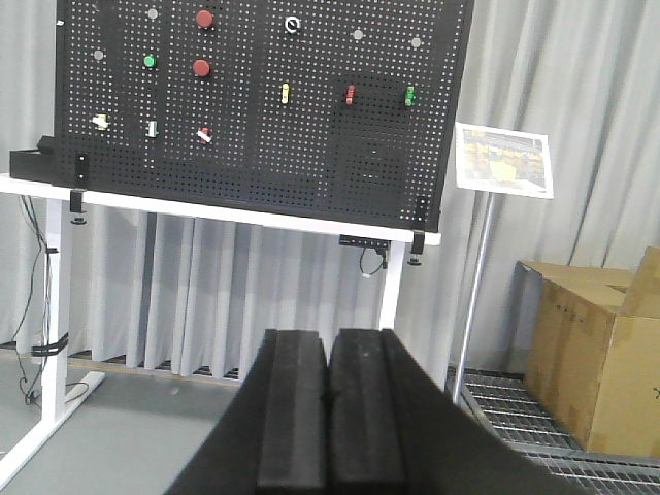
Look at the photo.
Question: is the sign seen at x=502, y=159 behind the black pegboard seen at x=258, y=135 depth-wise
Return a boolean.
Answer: true

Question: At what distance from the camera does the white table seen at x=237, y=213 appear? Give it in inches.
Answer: 51.7 in

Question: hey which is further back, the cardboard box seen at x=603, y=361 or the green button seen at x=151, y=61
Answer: the cardboard box

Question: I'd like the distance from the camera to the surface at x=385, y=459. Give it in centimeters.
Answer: 7.5 cm

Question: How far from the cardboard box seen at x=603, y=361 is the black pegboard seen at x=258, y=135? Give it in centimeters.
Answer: 123.3 cm

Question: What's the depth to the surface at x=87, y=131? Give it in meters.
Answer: 1.287 m

